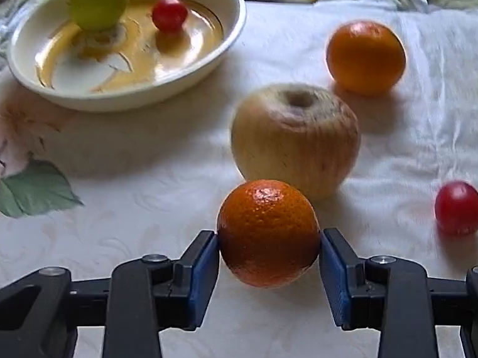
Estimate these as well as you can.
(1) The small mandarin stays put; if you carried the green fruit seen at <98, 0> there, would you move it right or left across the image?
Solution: right
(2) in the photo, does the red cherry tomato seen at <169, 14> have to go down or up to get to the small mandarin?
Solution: down
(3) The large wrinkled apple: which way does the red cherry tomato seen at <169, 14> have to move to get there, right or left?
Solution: right
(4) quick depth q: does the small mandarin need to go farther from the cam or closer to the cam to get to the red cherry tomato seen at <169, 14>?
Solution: farther
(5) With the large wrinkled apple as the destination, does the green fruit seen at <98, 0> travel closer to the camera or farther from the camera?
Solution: closer
